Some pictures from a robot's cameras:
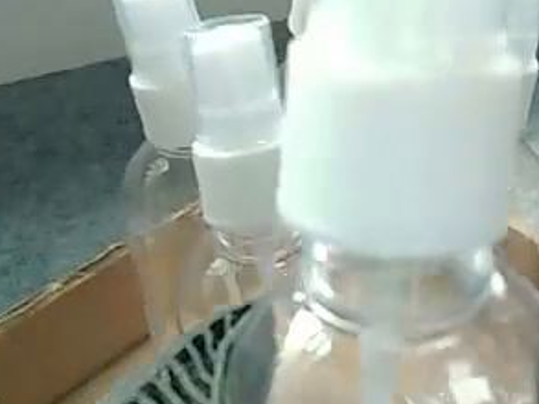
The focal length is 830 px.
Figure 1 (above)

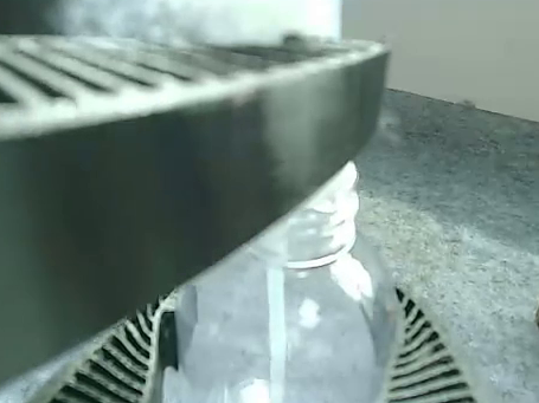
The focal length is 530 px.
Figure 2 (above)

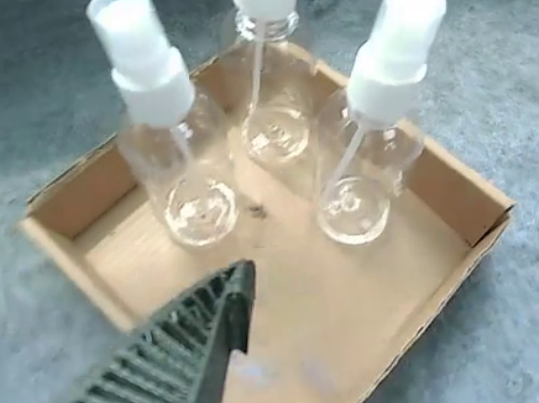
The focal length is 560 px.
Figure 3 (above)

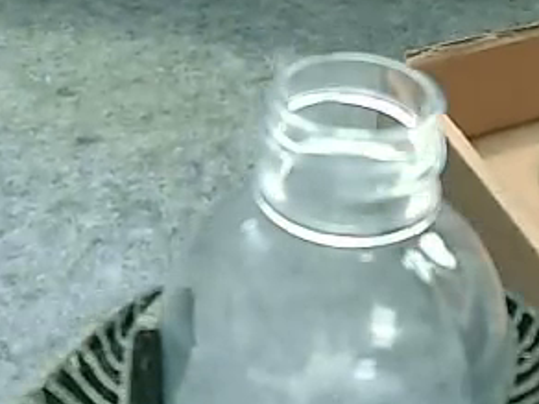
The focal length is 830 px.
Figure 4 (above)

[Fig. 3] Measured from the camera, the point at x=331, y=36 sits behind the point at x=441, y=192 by 6.6 centimetres.
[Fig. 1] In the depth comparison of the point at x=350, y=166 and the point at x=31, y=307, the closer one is the point at x=350, y=166.
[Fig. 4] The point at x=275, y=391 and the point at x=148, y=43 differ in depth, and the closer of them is the point at x=275, y=391.
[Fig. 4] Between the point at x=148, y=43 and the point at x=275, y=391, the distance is 24.6 centimetres.
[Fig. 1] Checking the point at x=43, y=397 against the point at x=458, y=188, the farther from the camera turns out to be the point at x=43, y=397.
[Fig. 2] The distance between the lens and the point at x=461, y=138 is 40.1 centimetres.
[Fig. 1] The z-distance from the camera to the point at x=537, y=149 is 36.1 centimetres.
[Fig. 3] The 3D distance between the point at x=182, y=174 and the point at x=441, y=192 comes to 12.8 centimetres.
